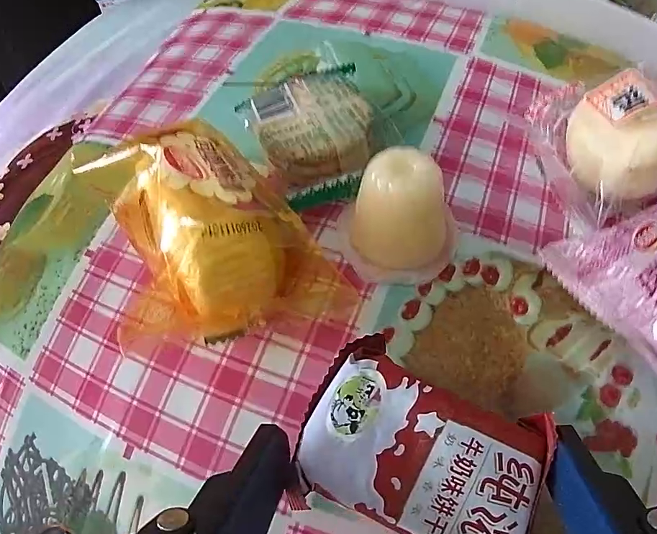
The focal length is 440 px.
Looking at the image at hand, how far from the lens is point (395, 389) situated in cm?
11.3

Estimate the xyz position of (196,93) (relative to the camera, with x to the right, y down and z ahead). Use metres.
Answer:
(-0.077, -0.097, 0.228)

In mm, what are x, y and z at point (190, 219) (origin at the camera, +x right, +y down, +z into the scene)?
(-41, -14, 126)

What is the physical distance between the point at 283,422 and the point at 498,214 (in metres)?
0.121

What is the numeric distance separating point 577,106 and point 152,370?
0.206 meters

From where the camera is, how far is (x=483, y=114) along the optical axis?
0.209 meters

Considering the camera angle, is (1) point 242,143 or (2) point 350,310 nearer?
(2) point 350,310

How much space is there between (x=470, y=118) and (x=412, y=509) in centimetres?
18.4

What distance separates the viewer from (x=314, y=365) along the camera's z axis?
0.488ft

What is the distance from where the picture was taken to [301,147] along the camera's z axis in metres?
0.176

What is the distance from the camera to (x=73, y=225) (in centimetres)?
19.2

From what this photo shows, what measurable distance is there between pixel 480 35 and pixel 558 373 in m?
0.213

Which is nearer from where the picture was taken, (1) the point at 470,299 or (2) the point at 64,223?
(1) the point at 470,299

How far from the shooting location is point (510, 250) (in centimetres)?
16.9

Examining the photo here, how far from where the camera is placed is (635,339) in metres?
0.122

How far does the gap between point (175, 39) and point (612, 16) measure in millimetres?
308

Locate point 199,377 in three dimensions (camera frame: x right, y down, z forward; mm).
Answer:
(-47, 38, 150)

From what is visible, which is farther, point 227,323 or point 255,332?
point 255,332

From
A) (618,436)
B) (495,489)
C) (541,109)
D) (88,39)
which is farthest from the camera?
(88,39)

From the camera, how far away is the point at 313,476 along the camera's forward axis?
104mm

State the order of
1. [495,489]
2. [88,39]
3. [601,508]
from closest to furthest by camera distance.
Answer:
[601,508] → [495,489] → [88,39]

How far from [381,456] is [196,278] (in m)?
0.073

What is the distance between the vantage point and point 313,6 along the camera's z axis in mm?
264
